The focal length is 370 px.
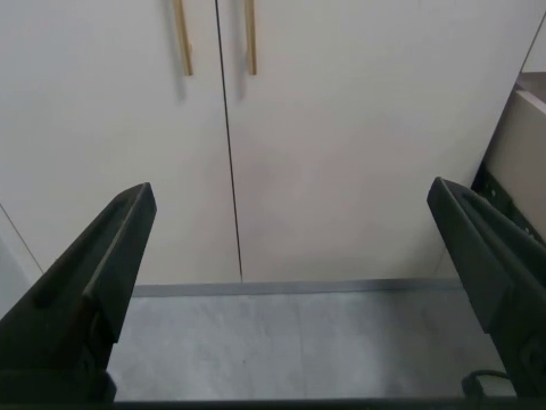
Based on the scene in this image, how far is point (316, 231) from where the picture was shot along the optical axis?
67.1 centimetres

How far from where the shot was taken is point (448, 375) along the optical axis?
2.379 ft

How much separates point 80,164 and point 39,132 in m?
0.069

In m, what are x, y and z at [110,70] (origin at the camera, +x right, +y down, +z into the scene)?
(-0.209, -0.173, 0.470)

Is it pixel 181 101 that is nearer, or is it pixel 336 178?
pixel 181 101

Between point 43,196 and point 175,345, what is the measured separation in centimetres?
39.7

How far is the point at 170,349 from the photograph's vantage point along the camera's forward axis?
0.765 meters

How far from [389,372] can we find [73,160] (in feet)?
2.268

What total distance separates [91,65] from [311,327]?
646mm

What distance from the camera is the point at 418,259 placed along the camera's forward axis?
0.730 m

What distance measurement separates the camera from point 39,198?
0.598 m

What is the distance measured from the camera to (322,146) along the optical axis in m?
0.557

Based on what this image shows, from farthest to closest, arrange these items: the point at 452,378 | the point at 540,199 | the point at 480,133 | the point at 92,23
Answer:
the point at 452,378 > the point at 480,133 > the point at 540,199 > the point at 92,23

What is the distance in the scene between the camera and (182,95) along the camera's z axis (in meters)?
0.495

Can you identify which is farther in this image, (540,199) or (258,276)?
(258,276)

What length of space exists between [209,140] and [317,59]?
0.188m

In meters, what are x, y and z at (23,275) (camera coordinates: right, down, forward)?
(-0.493, 0.138, 0.708)

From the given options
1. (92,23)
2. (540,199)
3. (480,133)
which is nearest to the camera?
(92,23)

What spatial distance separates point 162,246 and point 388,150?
1.404ft

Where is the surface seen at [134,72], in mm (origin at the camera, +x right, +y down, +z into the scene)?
(-179, -171, 472)

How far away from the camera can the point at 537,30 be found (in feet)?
1.522

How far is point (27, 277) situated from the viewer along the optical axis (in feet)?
2.354
